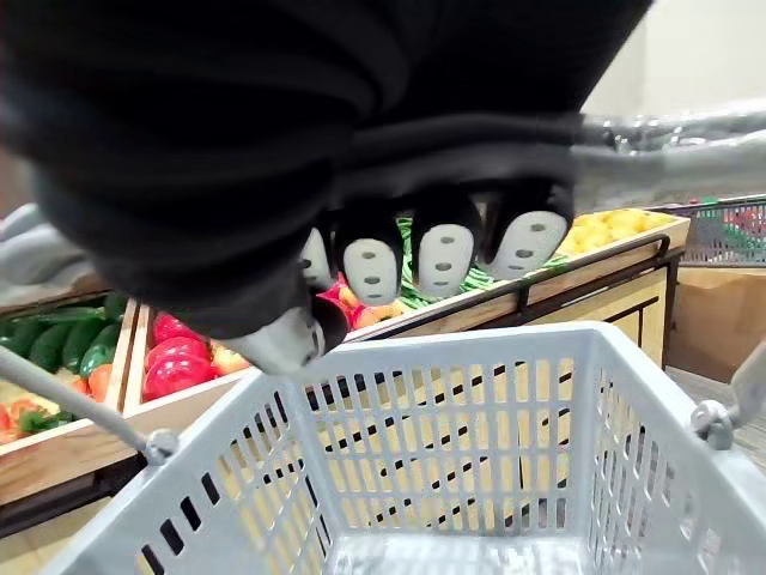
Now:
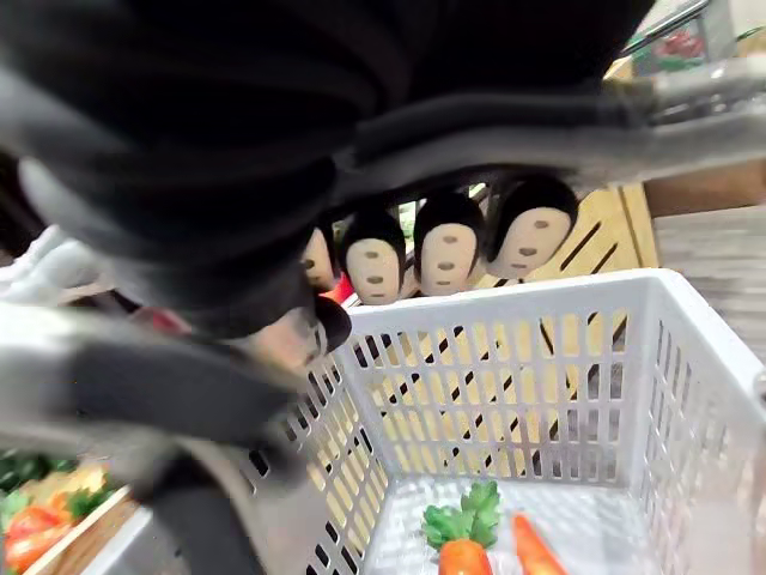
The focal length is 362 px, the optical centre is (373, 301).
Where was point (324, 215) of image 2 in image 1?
on the gripper
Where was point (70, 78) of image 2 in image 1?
on the gripper
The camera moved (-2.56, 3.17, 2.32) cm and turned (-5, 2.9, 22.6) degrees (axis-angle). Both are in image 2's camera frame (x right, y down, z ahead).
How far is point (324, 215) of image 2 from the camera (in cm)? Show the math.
Same point in image 1: it moves with the camera, so can't triangulate
Depth by eye ≈ 8.7 cm
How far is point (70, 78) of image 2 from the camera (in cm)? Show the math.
Same point in image 1: it moves with the camera, so can't triangulate
Depth by eye ≈ 4.1 cm
